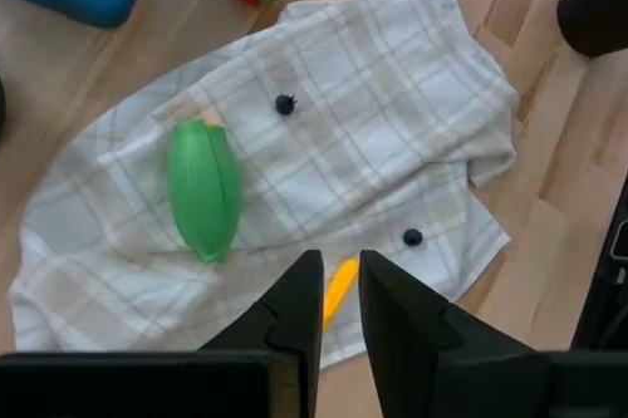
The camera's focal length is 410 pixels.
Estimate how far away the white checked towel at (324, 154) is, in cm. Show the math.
Actual size ≈ 37.9 cm
Endpoints: (25, 211), (510, 120)
Apparent size = sqrt((510 - 25)^2 + (211 - 120)^2) = 493 px
Depth = focal length * actual size / apparent size = 410 * 37.9 / 493 = 31.5 cm
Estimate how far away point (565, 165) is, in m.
0.410
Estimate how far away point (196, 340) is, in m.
0.287
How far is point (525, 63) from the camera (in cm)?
40.7
